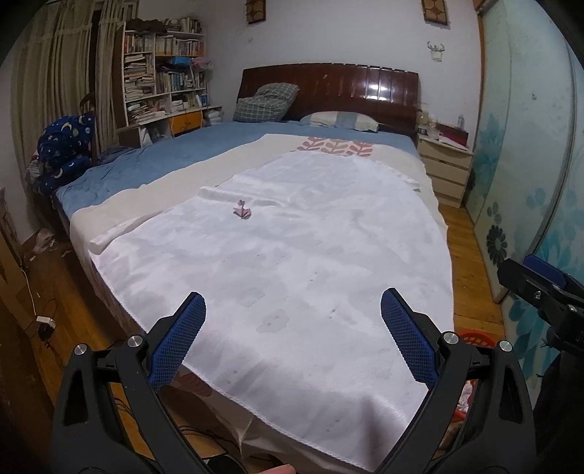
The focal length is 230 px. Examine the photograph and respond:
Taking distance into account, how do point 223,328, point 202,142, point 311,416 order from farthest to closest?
point 202,142 > point 223,328 > point 311,416

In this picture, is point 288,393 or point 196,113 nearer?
point 288,393

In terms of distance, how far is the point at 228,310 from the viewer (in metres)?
0.21

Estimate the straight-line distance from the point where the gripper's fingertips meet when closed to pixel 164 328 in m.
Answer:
0.08

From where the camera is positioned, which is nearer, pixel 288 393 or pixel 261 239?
pixel 288 393

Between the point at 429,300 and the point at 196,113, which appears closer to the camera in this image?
the point at 429,300

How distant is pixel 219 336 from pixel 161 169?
84.7cm

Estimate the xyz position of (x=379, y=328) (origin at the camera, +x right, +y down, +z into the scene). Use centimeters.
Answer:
(8.7, 9.2, 20.2)

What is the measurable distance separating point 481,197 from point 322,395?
1.85m

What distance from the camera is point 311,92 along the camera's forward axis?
180.9 centimetres

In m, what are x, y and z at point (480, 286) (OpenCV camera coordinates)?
(1.006, 0.266, 0.876)

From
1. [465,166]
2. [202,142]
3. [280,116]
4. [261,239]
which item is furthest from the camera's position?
[280,116]

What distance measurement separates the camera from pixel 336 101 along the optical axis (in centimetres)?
174.8

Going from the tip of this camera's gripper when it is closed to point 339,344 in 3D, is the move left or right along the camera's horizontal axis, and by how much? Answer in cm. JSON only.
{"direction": "right", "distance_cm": 4.2}

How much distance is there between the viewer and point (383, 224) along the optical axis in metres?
0.38

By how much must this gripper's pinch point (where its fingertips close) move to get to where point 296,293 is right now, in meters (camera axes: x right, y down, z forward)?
(0.005, 0.025, 0.105)

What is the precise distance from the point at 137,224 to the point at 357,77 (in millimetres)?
2092

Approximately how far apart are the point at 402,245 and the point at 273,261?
0.21 m

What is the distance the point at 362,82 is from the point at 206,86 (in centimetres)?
195.9

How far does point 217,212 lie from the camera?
0.44 metres

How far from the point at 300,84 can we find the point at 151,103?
5.153ft

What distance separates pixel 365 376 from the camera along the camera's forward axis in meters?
0.16

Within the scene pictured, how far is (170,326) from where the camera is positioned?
7.7cm

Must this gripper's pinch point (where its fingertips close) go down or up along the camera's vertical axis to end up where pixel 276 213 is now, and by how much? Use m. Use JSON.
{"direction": "up", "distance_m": 0.079}

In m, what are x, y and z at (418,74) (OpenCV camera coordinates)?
(1.153, -1.481, 1.413)

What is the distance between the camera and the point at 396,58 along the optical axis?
1414mm

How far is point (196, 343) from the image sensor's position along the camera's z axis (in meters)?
0.18
